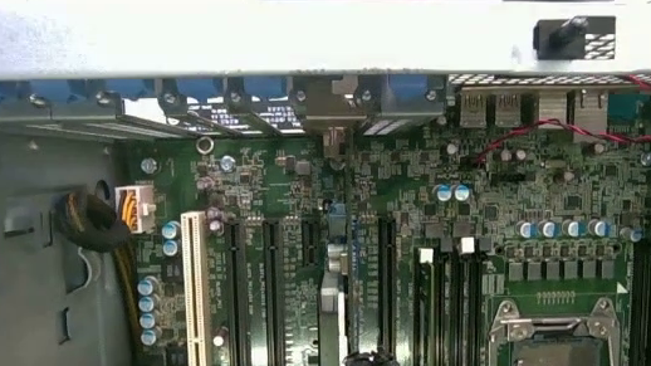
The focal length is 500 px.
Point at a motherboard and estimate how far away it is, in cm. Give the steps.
Position in the image: (295, 258)
Opposite edges: (138, 265), (632, 272)
Apparent span = sqrt((632 - 138)^2 + (272 - 265)^2) = 494 px
Actual span: about 27.3 cm
Depth = focal length * actual span / apparent span = 500 * 27.3 / 494 = 27.6 cm
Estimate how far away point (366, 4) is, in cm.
11.2
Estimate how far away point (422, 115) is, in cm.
15.7
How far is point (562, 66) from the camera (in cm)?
11.7
